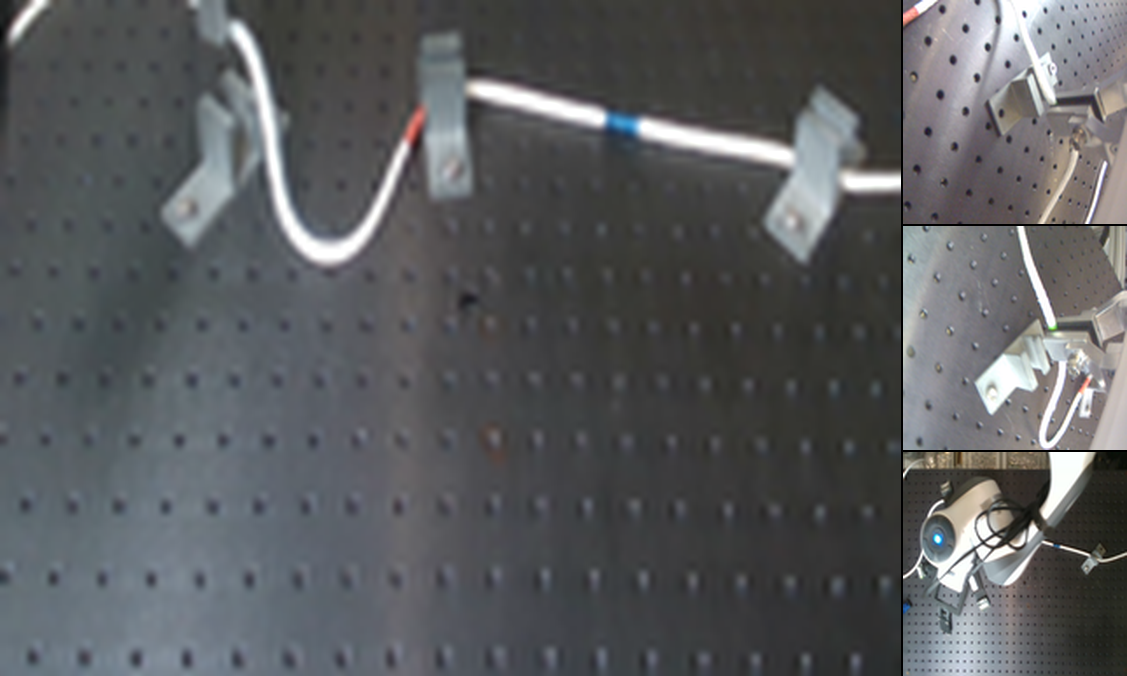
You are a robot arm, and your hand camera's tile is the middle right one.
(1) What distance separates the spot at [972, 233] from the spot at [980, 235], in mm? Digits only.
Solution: 9
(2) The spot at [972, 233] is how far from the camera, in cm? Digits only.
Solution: 15.9
